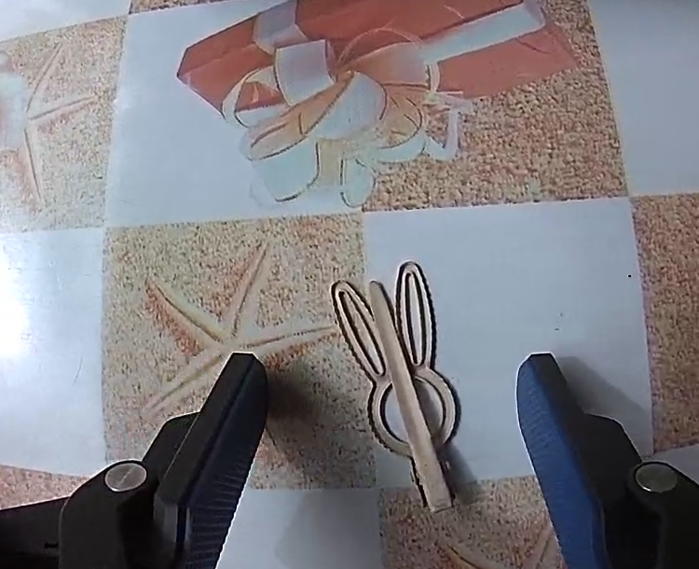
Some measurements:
the surface at 75,534 compared to the surface at 637,78, nearer: the surface at 75,534
measured depth of the surface at 652,118: 131 mm
range to the surface at 312,527: 124 mm
distance from camera to the surface at 299,535: 124 mm
the surface at 407,422 depth: 122 mm
